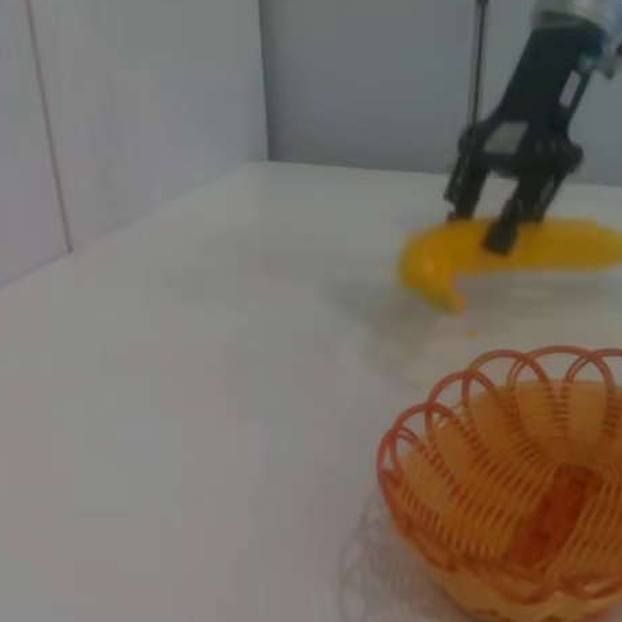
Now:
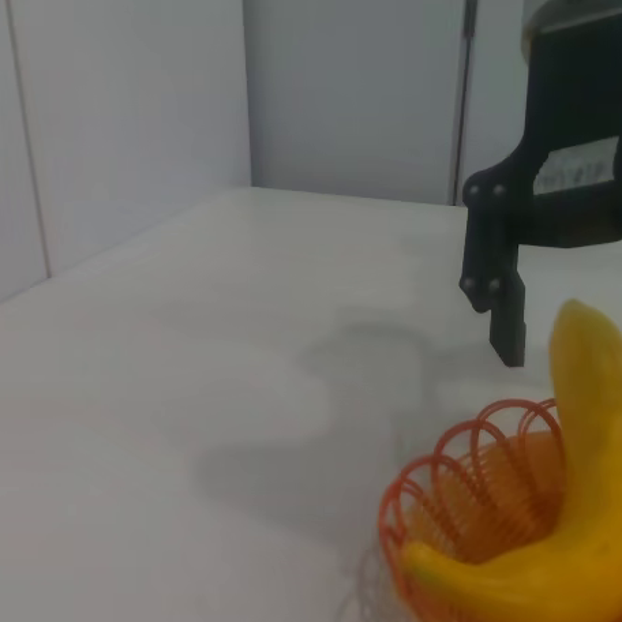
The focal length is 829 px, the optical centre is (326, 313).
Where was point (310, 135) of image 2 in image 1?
[321, 109]
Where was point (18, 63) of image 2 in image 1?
[31, 46]
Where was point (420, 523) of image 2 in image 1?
[414, 465]
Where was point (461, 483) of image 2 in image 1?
[455, 429]
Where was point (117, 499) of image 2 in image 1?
[134, 454]
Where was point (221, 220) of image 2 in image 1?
[235, 194]
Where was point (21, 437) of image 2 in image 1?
[44, 400]
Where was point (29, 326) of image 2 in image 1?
[51, 299]
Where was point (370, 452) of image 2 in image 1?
[373, 406]
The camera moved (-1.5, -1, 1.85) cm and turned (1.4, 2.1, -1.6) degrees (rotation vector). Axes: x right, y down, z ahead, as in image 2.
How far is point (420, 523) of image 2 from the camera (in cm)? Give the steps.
Same point in image 1: (414, 465)
Lens distortion: small
Without the rotation = (414, 465) rotated by (-1.4, -2.1, 1.6) degrees = (379, 488)
Disparity in x = 379 − 420 = -41 px
Pixels from centre = 379 − 326 = 53 px
Depth = (focal length × move right − pixels from centre × move ahead) / disparity = (829 × (-1.5) − 53 × 1.85) / (-41) = (-1243.5 − 98.05) / (-41) = -1341.55 / (-41) = 32.7 cm
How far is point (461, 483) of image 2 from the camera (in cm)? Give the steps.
Same point in image 1: (455, 429)
Lens distortion: small
Without the rotation = (455, 429) rotated by (-1.4, -2.1, 1.6) degrees = (421, 452)
Disparity in x = 421 − 461 = -40 px
Pixels from centre = 421 − 326 = 95 px
Depth = (focal length × move right − pixels from centre × move ahead) / disparity = (829 × (-1.5) − 95 × 1.85) / (-40) = (-1243.5 − 175.75) / (-40) = -1419.25 / (-40) = 35.5 cm
